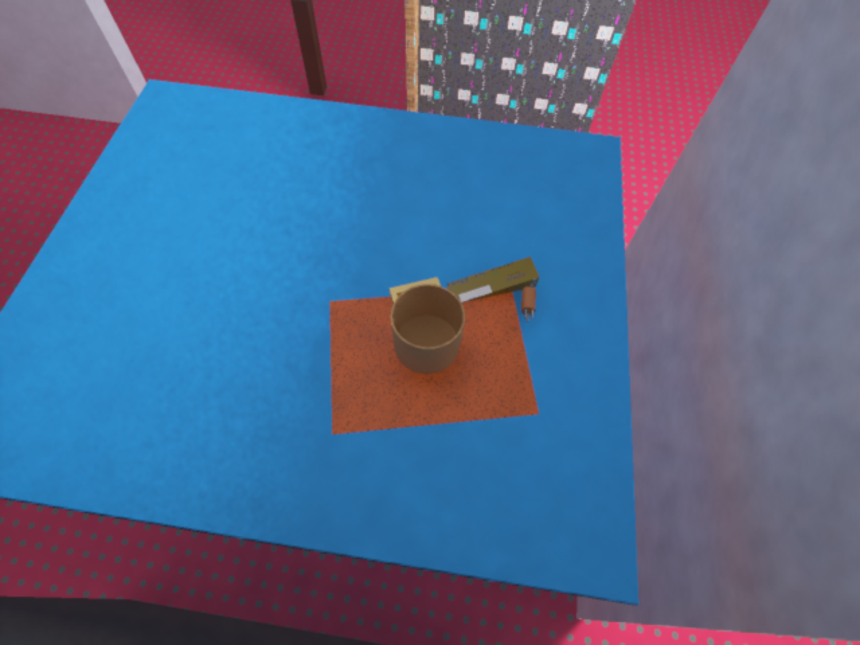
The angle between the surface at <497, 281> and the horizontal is 11 deg.
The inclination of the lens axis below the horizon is 61 deg.
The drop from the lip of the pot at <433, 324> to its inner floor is 9.6 cm.
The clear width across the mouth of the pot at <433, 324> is 11.3 cm.
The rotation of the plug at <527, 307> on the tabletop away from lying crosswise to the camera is 83 deg.
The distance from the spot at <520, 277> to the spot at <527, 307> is 6.4 cm.
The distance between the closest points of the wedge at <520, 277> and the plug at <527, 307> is 0.8 cm.
